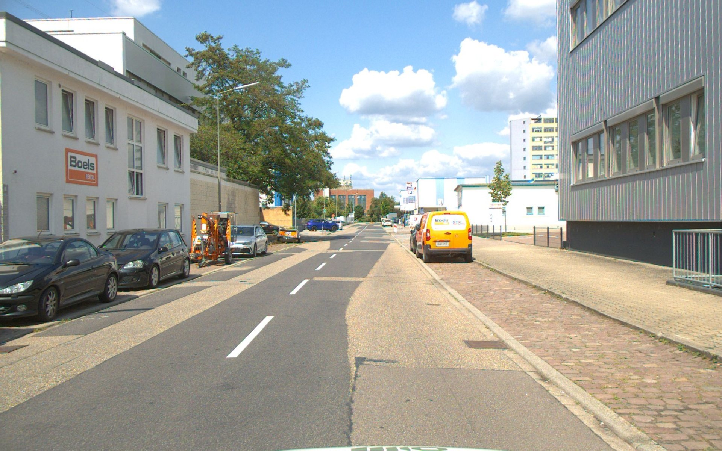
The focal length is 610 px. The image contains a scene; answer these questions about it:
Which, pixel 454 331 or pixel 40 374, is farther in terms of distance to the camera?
pixel 454 331

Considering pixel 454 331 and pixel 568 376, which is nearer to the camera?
pixel 568 376

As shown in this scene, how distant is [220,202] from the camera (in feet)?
114

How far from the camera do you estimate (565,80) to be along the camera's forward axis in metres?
24.1

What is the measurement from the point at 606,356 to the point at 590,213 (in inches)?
597

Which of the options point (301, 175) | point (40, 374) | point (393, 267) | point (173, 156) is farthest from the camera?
point (301, 175)

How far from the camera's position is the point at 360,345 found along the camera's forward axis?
7990mm

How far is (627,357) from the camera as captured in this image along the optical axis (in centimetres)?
725

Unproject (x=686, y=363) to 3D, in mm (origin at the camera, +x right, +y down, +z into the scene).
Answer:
(3654, 1549, 6945)

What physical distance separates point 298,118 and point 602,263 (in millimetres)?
37943

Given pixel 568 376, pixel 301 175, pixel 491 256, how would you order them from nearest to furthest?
pixel 568 376
pixel 491 256
pixel 301 175

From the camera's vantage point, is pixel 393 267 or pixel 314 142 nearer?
pixel 393 267

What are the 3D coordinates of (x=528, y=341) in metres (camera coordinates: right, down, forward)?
(2.22, 1.57, 8.37)

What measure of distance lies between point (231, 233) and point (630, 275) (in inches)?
621

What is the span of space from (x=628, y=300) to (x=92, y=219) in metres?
16.7

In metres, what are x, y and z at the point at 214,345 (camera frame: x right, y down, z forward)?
(-2.02, 1.56, 8.07)

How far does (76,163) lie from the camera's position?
18796 millimetres

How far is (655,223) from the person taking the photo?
661 inches

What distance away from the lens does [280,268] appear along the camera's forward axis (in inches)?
804

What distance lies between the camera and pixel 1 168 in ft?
50.0

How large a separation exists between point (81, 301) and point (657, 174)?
14.1m

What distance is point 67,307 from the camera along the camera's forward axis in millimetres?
10872

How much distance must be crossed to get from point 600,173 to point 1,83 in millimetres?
18019
